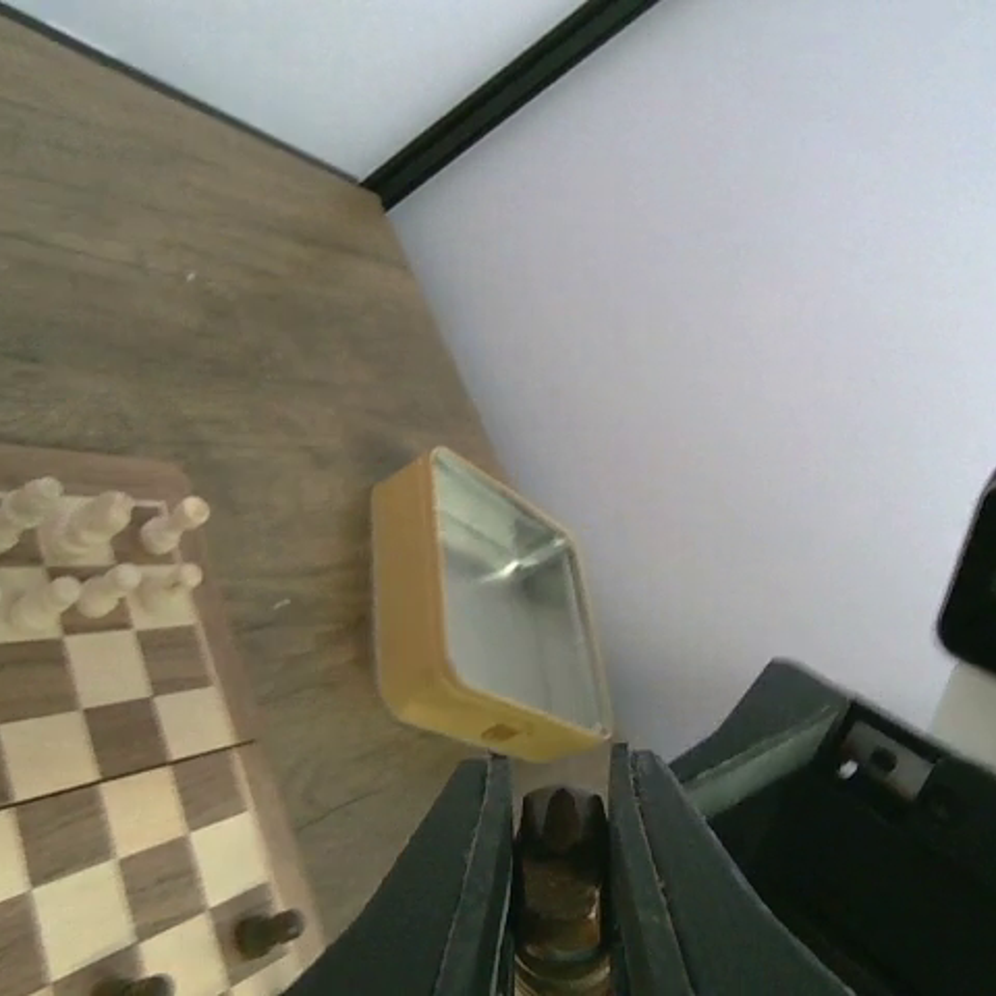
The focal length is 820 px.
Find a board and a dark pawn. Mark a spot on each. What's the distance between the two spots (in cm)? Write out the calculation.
Board: at (79, 787), depth ~ 29.6 cm
Dark pawn: at (260, 932), depth ~ 31.8 cm
Difference across the image ~ 8.7 cm
Depth difference = 31.8 - 29.6 = 2.2 cm
Distance = sqrt(difference across the image**2 + depth difference**2) = sqrt(8.7**2 + 2.2**2) = 9.0 cm
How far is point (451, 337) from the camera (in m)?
0.852
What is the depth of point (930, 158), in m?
0.668
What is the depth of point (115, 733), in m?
0.314
